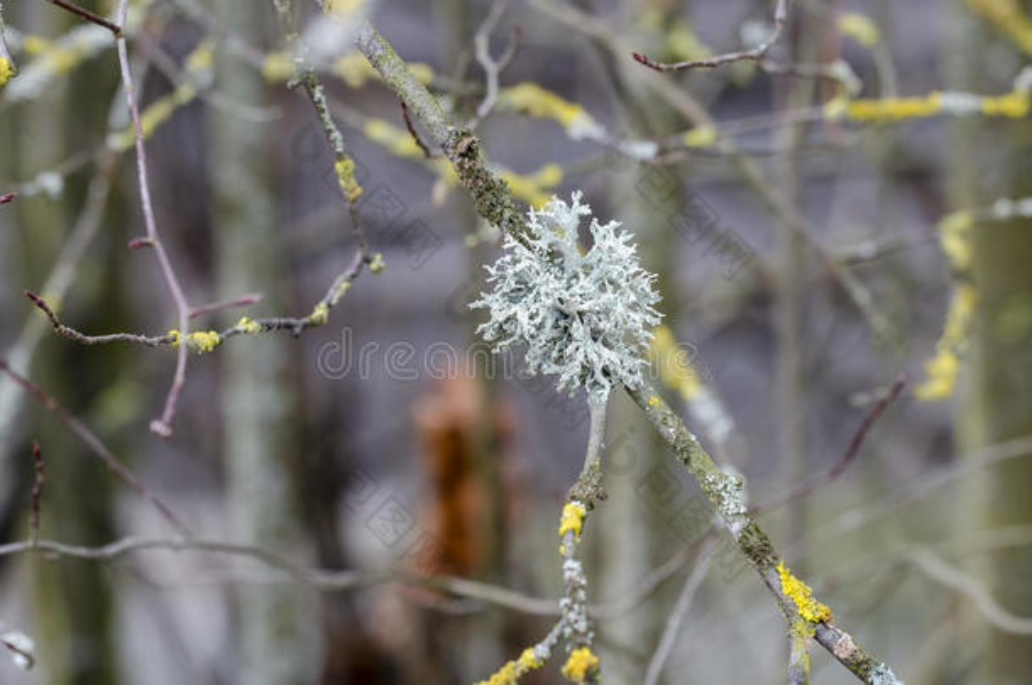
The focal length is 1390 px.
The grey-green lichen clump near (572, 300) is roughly 4.8 centimeters across.
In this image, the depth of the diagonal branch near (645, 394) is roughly 33.5 centimeters.
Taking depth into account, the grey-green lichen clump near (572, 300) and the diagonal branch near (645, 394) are 2.9 centimeters apart.
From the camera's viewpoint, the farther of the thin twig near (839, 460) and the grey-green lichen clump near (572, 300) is the thin twig.
